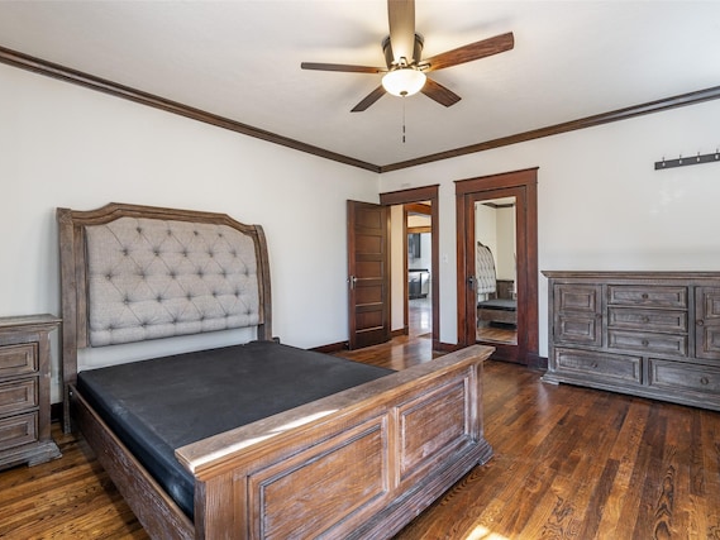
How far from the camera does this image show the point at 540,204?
4.03 m

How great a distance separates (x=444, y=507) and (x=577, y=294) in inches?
97.1

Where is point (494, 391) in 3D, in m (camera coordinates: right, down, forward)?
(1.19, 1.08, 3.30)

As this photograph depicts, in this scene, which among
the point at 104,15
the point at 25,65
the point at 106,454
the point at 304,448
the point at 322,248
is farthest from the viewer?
the point at 322,248

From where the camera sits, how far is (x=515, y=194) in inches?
166

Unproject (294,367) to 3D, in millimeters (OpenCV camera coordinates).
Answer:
(-407, 599, 2266)

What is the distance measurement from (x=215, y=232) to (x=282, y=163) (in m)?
1.28

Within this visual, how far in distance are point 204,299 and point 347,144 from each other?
2.46m

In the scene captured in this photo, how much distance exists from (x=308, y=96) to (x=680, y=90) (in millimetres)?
3112

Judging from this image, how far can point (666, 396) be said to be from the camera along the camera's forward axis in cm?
298

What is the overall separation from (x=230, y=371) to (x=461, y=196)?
348cm

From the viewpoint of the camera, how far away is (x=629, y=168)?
353cm

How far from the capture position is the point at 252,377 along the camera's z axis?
2.07 m

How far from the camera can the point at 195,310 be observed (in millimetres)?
2977

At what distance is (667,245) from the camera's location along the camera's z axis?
3.34m

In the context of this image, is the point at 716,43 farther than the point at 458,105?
No

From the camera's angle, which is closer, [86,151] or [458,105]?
[86,151]

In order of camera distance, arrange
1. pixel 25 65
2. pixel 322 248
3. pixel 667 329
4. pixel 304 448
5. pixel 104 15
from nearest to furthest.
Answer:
pixel 304 448 < pixel 104 15 < pixel 25 65 < pixel 667 329 < pixel 322 248

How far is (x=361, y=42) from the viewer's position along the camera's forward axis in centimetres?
238

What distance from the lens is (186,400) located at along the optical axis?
1.74 m

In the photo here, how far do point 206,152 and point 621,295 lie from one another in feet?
12.8

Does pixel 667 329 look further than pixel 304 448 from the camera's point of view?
Yes

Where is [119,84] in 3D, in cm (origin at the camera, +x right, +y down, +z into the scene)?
(-187, -145, 285)
